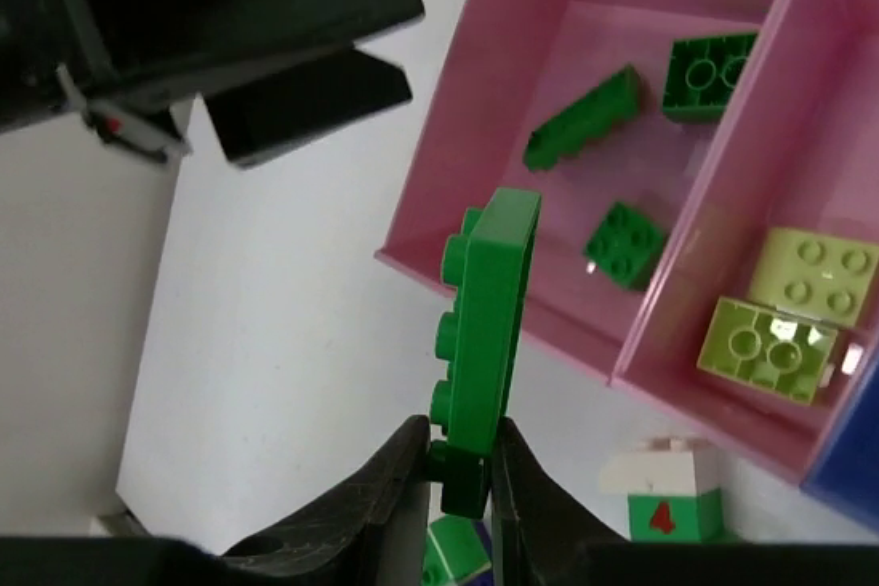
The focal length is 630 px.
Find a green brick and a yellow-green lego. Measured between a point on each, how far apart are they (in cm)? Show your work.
Green brick: pixel (770, 351), depth ≈ 25.2 cm
Yellow-green lego: pixel (817, 276), depth ≈ 24.3 cm
Difference across the image ≈ 3.3 cm
Depth difference = 25.2 - 24.3 = 0.9 cm
Distance = √(difference across the image² + depth difference²) = √(3.3² + 0.9²) = 3.4 cm
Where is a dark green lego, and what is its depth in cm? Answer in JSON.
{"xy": [706, 66], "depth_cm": 27.3}
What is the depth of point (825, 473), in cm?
20.0
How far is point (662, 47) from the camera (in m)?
0.308
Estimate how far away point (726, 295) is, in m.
0.276
